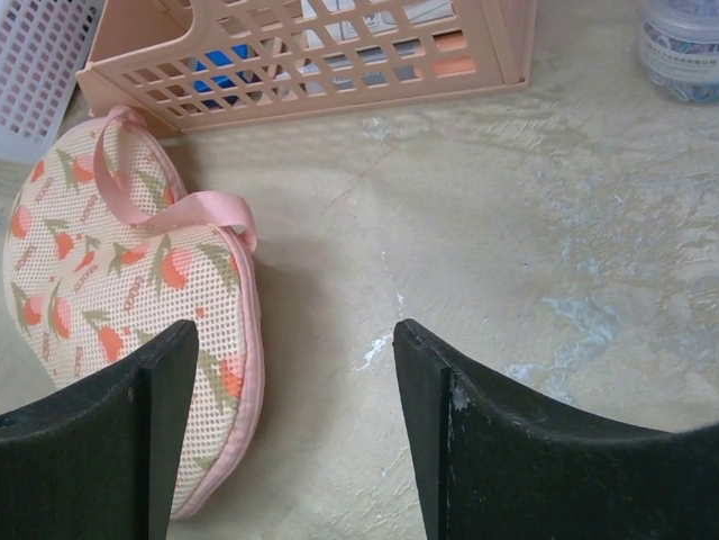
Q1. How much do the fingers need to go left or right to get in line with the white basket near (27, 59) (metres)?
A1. Left: 0.242 m

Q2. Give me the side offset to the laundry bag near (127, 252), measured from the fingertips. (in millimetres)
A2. Left: 108 mm

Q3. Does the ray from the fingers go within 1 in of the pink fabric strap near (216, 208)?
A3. No

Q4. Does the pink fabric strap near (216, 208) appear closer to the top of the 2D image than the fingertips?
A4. Yes

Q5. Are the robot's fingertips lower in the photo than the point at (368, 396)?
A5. No

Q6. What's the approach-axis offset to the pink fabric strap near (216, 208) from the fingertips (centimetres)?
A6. 11.5 cm

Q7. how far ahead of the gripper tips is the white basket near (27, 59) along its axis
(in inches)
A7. 13.4 in

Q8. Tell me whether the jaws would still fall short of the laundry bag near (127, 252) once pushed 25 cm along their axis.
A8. No

